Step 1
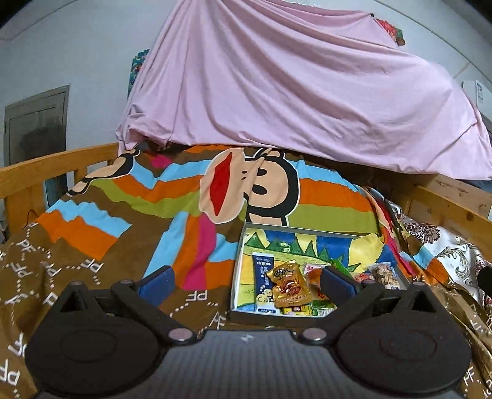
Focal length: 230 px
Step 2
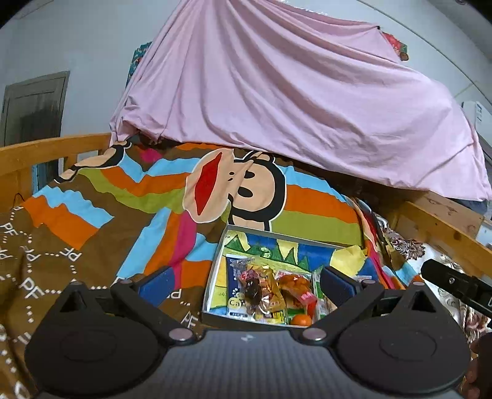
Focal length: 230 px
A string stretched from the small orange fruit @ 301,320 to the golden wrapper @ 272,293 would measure 7.1 cm.
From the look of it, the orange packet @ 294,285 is 37.5 cm from the camera.
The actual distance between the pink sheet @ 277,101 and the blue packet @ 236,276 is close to 60.7 cm.
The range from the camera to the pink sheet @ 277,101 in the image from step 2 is 71.8 cm.
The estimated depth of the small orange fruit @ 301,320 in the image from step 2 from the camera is 30.5 cm.
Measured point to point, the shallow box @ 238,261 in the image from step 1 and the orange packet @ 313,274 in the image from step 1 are 13.9 cm apart.
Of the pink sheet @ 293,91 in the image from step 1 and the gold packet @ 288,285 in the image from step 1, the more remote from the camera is the pink sheet.
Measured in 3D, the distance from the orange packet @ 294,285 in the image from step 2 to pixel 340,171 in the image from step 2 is 46.3 cm.
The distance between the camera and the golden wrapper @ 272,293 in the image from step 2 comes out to 35.7 cm.
